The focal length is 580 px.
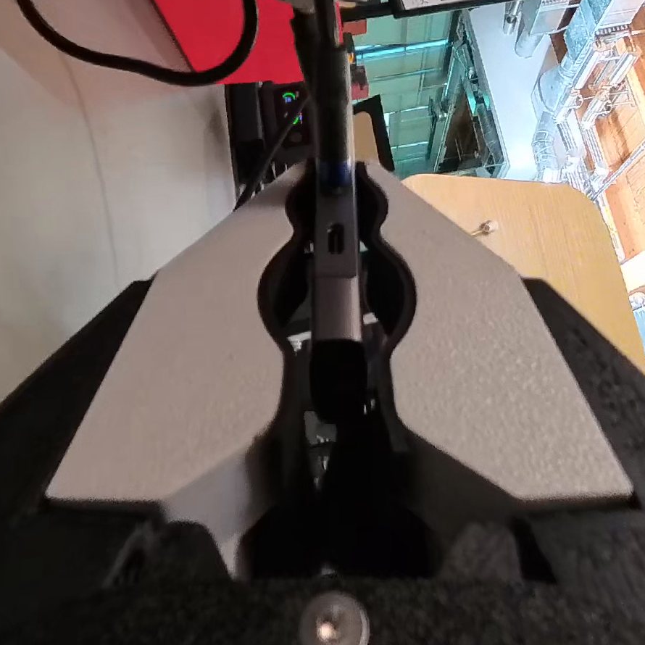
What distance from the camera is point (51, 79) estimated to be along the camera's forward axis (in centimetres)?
18.5

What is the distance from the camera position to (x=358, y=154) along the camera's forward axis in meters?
2.881

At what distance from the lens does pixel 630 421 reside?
73 millimetres

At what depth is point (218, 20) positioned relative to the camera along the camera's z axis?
32.0 centimetres

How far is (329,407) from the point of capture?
9.5cm

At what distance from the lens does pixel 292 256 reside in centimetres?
10.2

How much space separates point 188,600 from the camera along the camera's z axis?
57 millimetres

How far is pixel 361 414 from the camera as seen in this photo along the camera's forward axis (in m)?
0.098

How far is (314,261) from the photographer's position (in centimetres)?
10.2
